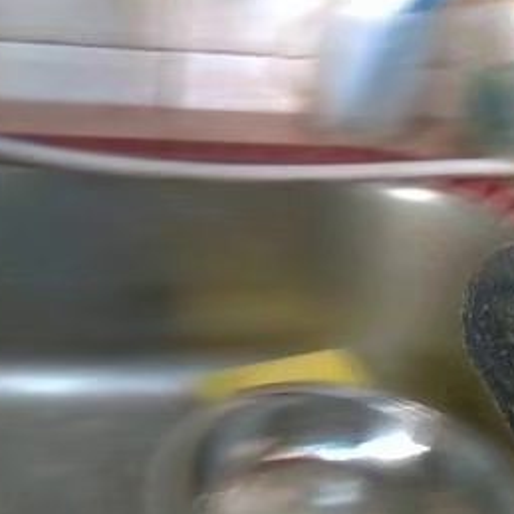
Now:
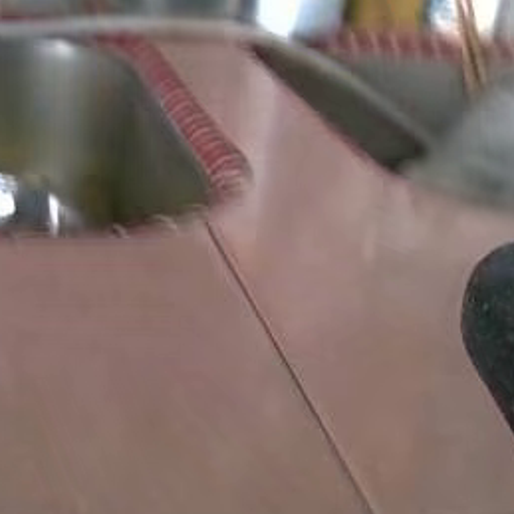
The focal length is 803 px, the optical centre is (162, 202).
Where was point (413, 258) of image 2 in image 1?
out of view
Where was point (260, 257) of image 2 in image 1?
out of view
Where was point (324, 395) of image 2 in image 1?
out of view
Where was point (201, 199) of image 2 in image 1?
out of view
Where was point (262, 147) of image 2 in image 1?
out of view
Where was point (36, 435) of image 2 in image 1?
out of view
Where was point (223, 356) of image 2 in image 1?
out of view
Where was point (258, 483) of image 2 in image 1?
out of view
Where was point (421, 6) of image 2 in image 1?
out of view
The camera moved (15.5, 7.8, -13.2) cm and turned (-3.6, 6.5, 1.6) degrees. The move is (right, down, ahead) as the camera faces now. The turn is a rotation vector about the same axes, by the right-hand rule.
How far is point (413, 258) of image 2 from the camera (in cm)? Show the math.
Same point in image 1: out of view, so can't triangulate
Depth by eye ≈ 31.7 cm
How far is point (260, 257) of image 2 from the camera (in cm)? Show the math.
Same point in image 1: out of view, so can't triangulate
Depth by eye ≈ 30.7 cm
